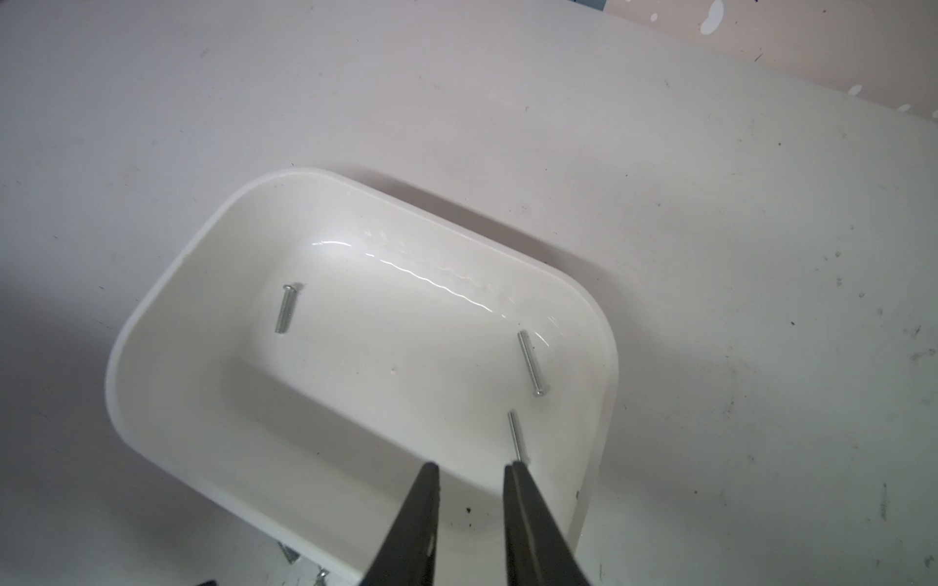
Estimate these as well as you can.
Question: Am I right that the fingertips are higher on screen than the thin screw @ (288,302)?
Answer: no

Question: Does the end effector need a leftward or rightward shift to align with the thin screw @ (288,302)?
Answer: left

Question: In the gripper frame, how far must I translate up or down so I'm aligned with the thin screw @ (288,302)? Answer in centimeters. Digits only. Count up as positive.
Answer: -2.7

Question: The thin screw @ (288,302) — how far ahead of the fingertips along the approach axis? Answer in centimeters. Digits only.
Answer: 14.9

